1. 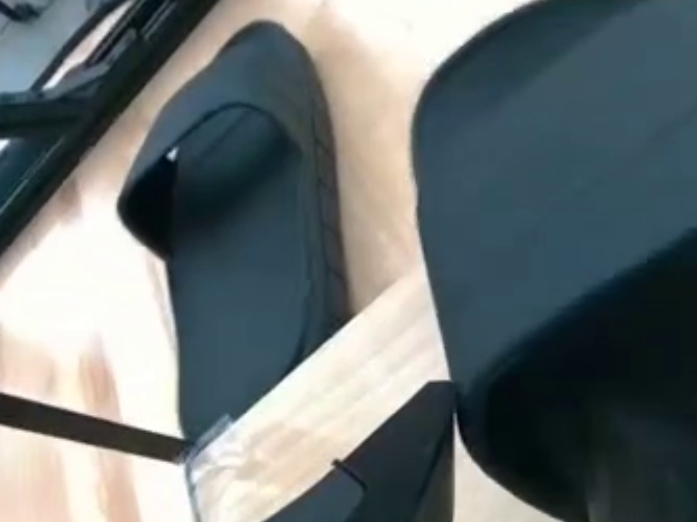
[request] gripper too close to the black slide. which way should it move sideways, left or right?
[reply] right
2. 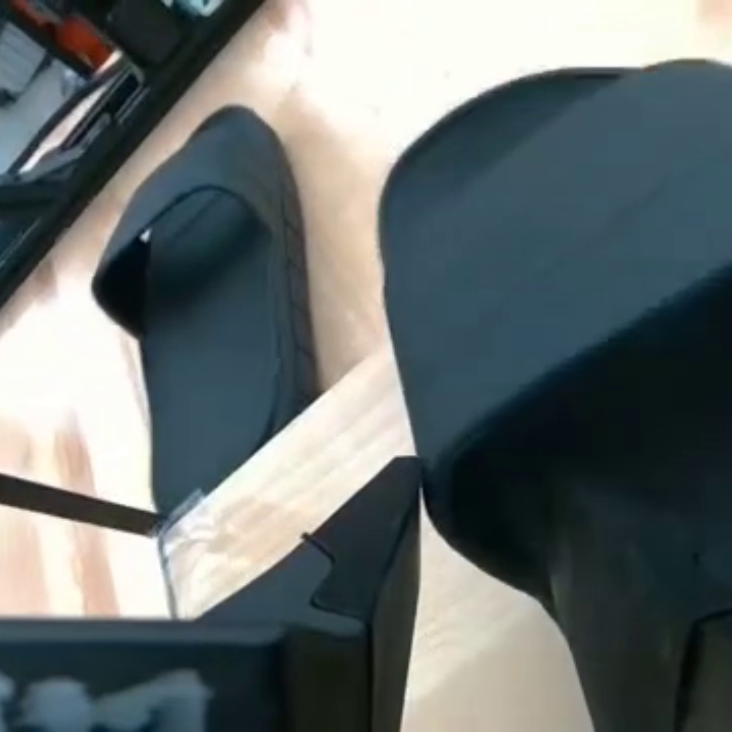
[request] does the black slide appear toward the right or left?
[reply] left
